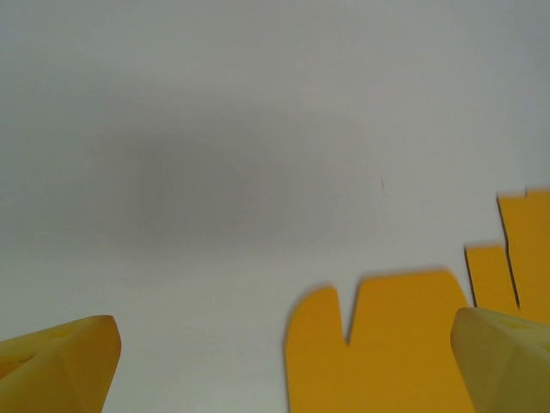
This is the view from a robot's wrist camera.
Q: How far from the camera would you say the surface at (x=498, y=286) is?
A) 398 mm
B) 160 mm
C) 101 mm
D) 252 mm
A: D) 252 mm
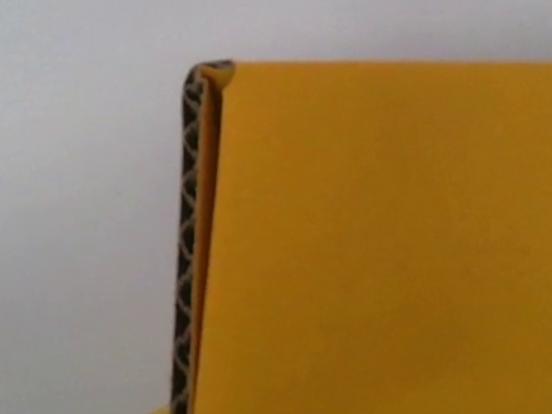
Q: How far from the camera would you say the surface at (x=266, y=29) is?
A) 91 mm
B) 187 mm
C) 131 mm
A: B) 187 mm
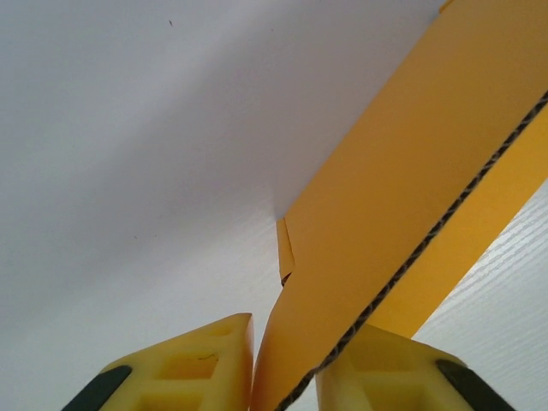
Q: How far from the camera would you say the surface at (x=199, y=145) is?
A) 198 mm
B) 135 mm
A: A) 198 mm
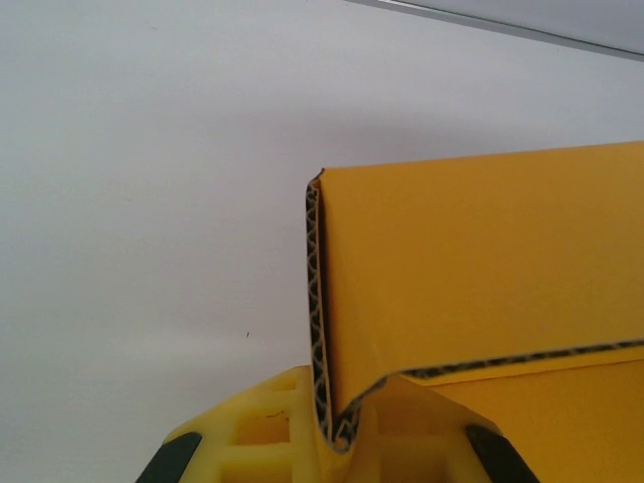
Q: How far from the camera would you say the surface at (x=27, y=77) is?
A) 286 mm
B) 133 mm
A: A) 286 mm
